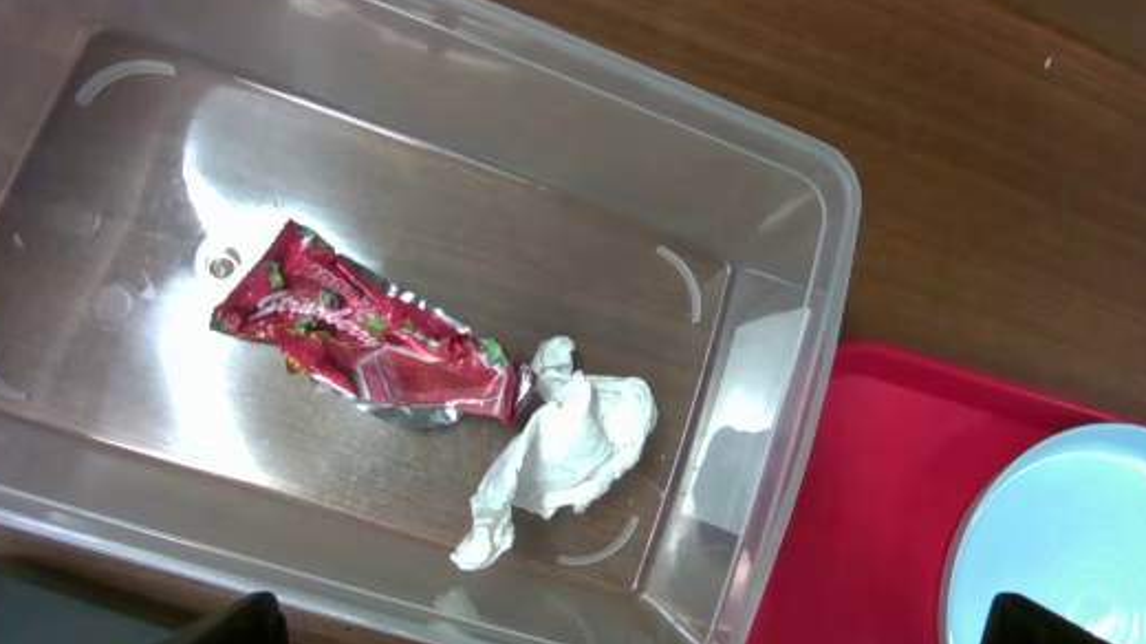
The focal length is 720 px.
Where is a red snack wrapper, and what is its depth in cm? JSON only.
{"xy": [358, 331], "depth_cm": 27.8}
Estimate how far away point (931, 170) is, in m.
0.358
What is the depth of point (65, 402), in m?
0.275
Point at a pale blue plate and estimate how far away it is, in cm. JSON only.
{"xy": [1111, 530], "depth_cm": 34.9}
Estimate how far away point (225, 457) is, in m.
0.283
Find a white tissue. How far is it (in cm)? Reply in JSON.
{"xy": [578, 448], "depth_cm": 27.6}
